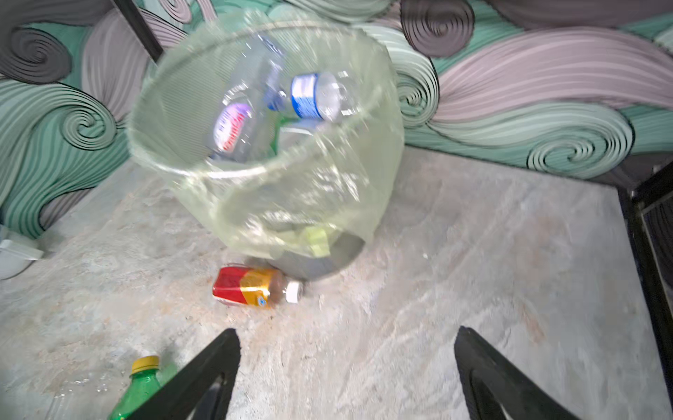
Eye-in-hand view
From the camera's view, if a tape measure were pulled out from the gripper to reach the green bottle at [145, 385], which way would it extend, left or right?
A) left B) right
A
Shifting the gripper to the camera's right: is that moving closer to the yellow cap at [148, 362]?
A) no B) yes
A
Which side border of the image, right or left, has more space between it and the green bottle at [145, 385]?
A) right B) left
A
